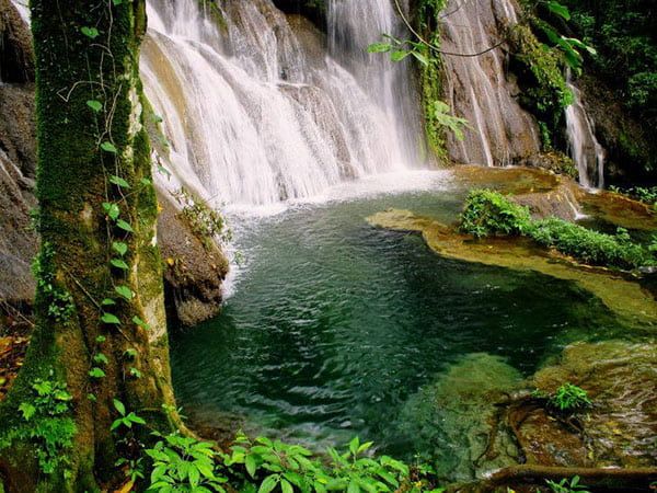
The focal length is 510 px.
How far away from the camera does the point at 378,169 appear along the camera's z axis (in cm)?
1429

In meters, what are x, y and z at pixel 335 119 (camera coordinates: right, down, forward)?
(0.19, -3.39, 13.55)

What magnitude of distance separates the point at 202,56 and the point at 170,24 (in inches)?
70.3

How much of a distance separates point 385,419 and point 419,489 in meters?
1.07

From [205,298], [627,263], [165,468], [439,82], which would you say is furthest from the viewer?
[439,82]

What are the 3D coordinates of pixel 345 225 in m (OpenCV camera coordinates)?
(0.31, -0.40, 9.38)

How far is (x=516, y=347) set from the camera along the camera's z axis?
5449 mm

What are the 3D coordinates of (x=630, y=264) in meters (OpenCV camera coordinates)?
(4.68, 0.28, 7.84)

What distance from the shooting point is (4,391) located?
3.32 m

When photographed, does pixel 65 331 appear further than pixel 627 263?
No

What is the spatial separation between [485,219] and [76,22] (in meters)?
7.77

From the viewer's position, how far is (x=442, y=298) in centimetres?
663

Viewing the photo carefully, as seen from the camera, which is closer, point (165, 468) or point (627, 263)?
point (165, 468)

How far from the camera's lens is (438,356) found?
17.5ft

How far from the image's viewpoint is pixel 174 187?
7.05m

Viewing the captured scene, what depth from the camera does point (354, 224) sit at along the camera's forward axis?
372 inches

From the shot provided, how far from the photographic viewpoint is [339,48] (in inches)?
599

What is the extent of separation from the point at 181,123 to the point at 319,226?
3.28 meters

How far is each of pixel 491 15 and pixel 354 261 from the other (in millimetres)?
13805

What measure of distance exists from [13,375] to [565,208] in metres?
10.6

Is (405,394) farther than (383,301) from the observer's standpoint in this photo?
No

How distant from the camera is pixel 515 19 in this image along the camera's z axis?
18.2 metres

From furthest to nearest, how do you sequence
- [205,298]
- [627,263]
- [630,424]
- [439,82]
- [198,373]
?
1. [439,82]
2. [627,263]
3. [205,298]
4. [198,373]
5. [630,424]
